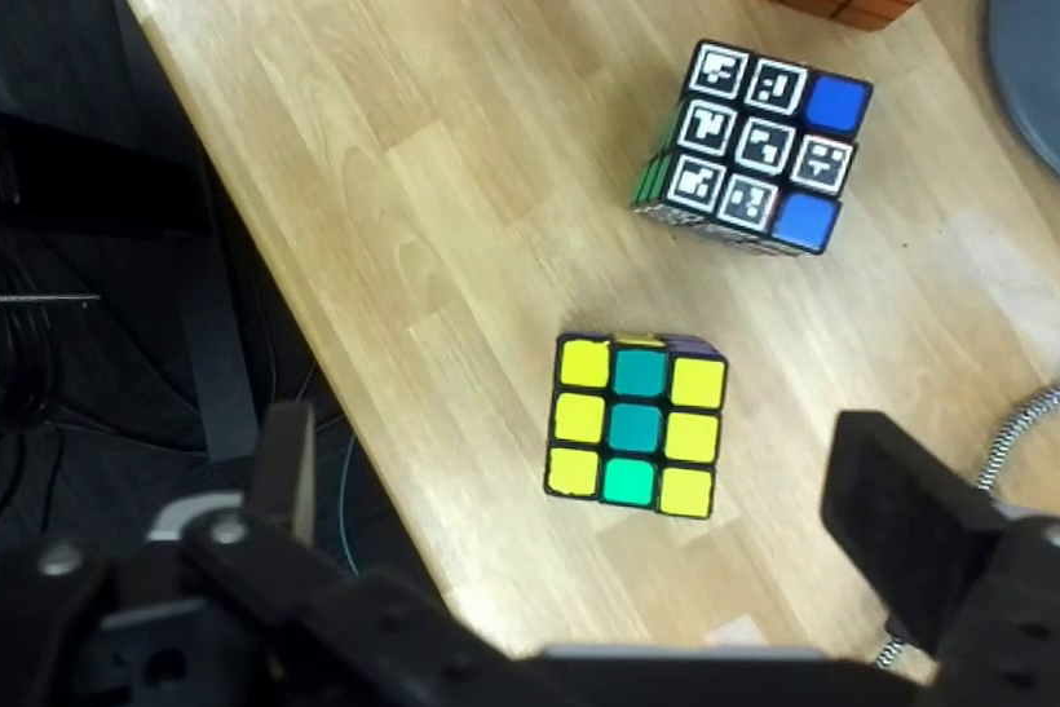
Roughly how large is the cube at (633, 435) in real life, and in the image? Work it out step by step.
Actual size ~ 5.4 cm
Edges: (626, 505), (645, 336)
Apparent size = sqrt((645 - 626)**2 + (505 - 336)**2) = 170 px
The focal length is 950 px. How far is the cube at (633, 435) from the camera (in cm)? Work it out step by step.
Depth = focal length * actual size / apparent size = 950 * 5.4 / 170 = 30.2 cm
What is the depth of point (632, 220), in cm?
35.7
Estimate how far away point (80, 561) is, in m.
0.11
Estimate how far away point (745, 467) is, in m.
0.35
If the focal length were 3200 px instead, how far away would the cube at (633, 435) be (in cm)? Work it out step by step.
Depth = focal length * actual size / apparent size = 3200 * 5.4 / 170 = 101.6 cm
